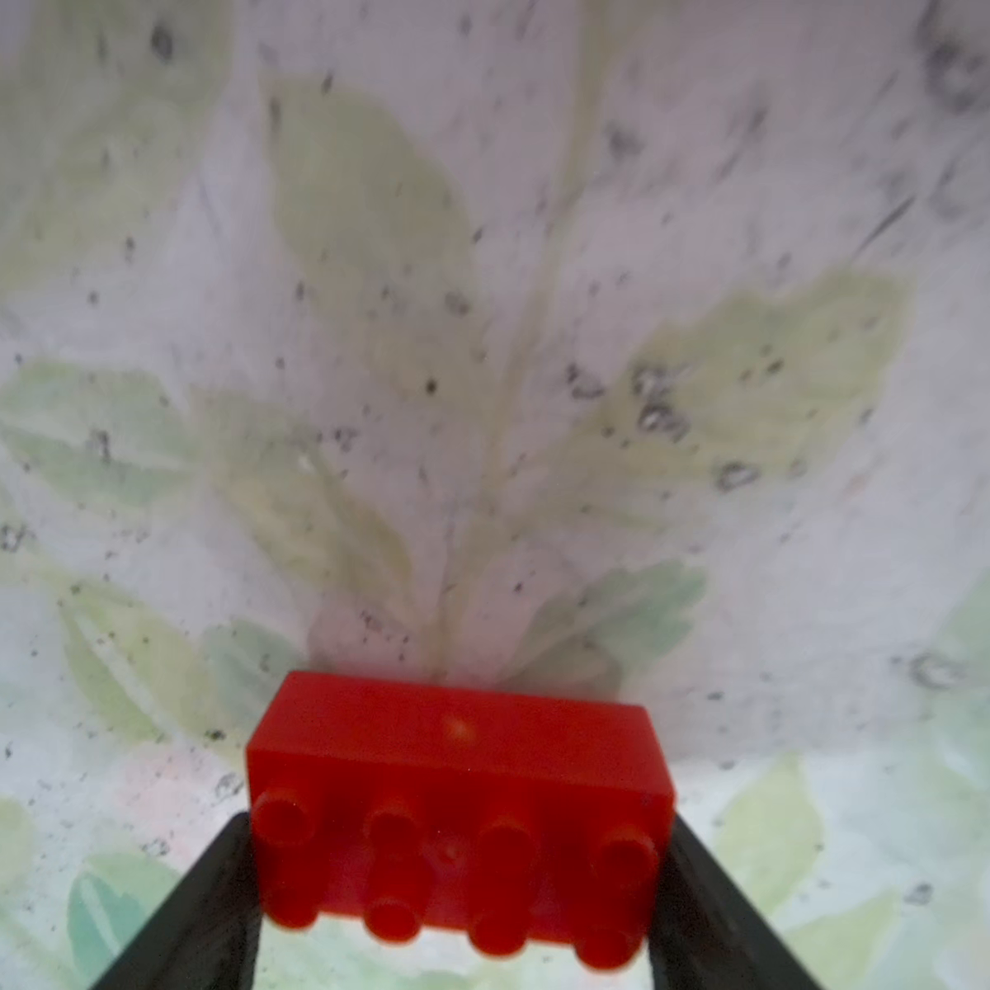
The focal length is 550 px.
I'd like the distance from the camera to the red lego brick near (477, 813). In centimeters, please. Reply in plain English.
In camera coordinates, the red lego brick near (477, 813) has a depth of 8 centimeters.
